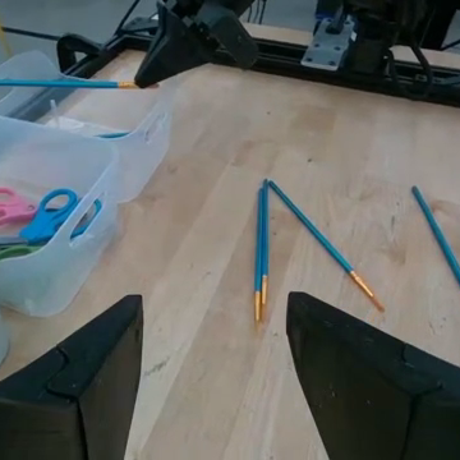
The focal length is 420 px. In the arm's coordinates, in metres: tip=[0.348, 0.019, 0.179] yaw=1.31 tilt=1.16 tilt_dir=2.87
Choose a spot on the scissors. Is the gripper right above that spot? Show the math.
Scissors: at (23, 211)
Where the gripper would land: below the picture
Offset right in the picture ~ -0.149 m
Offset up in the picture ~ 0.233 m
Picture right, in the arm's axes = (cos(yaw), sin(yaw)) = (cos(1.31), sin(1.31)) = (0.258, 0.966)
Picture up, in the arm's axes = (-sin(yaw), cos(yaw)) = (-0.966, 0.258)
Move = offset right * picture right + offset up * picture up = -0.149 * (0.258, 0.966) + 0.233 * (-0.966, 0.258) = (-0.264, -0.084) m
New position = tip + move = (0.348, 0.019) + (-0.264, -0.084) = (0.084, -0.065) m
Length of the move = sqrt((-0.264)**2 + (-0.084)**2) = 0.277 m
Lined up (within 0.02 m)? 0.277 >= 0.02, so no
